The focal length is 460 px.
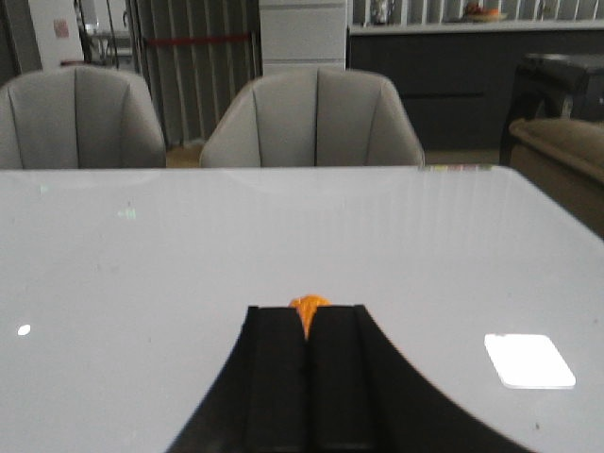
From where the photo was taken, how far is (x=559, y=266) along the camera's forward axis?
54.9 cm

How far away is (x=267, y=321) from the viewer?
0.113 m

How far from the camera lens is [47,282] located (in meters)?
0.532

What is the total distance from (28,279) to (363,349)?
1.799 feet

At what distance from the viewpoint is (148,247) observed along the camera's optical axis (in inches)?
24.05

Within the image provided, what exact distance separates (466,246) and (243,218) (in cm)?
31.6

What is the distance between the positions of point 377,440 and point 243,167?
98.5 centimetres

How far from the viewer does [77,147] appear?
1220 mm

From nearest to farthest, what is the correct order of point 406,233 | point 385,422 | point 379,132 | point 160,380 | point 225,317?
point 385,422, point 160,380, point 225,317, point 406,233, point 379,132

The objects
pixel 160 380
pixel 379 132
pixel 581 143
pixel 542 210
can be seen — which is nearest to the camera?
pixel 160 380

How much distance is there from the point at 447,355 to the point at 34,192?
0.733 meters

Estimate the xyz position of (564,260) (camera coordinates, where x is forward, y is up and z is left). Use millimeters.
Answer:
(563, -53, -319)

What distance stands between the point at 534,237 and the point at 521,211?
0.089 metres

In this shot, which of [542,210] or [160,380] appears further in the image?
[542,210]

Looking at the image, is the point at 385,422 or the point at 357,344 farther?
the point at 357,344

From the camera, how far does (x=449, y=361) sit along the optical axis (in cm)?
39.9

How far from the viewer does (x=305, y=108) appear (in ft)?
3.543

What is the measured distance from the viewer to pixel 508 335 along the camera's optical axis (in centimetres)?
43.0

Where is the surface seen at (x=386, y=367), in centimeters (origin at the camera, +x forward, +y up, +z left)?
(9.1, -3.0, -1.7)

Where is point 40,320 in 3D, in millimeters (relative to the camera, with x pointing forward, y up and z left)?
(463, -103, 255)

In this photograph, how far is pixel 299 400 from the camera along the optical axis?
8.7 cm

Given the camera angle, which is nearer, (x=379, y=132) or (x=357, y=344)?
(x=357, y=344)

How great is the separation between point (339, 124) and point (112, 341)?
75.4cm
